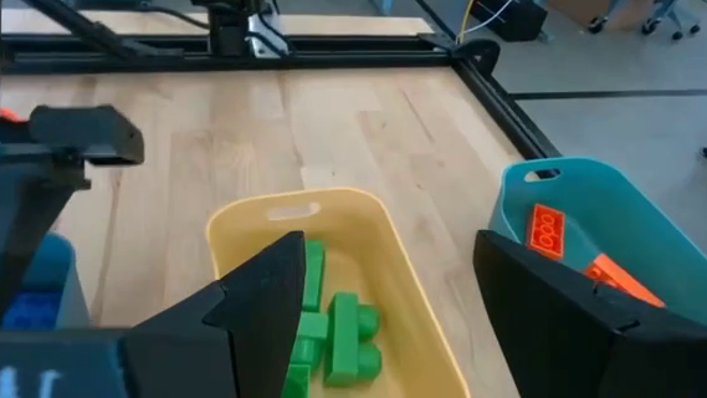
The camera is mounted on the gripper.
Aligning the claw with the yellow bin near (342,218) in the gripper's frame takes 0.018m left and 0.102m down.
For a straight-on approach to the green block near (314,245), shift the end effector 0.042m left and 0.120m down.
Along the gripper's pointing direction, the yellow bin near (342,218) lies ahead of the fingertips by 0.221m.
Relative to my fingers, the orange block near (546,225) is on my right.
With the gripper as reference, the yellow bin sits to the left.
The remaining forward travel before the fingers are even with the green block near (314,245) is 0.206m.
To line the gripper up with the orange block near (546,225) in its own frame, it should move 0.191m right and 0.137m down.
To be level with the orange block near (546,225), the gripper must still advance 0.273m.
